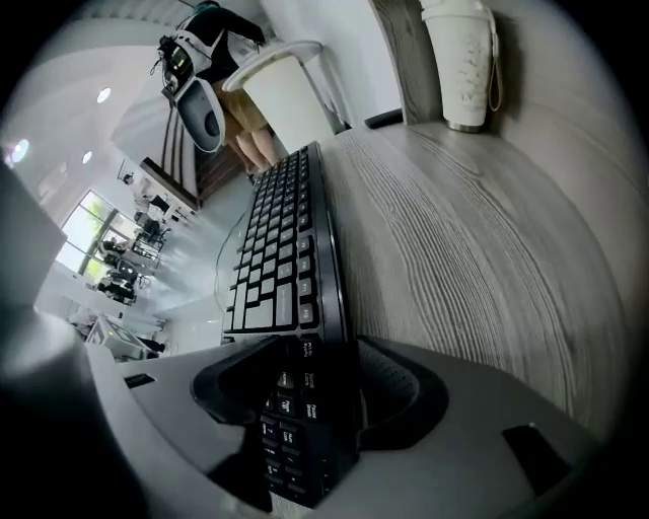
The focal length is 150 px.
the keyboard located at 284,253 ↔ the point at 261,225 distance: 47 millimetres.
